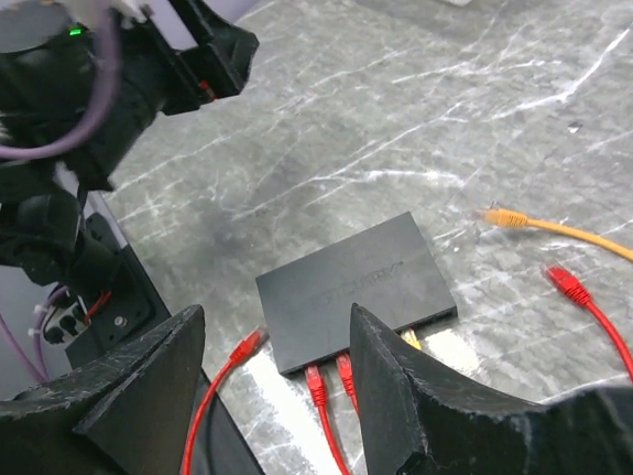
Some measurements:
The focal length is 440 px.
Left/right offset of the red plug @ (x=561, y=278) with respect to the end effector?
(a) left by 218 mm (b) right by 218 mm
b
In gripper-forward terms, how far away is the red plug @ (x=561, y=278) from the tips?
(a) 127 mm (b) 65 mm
a
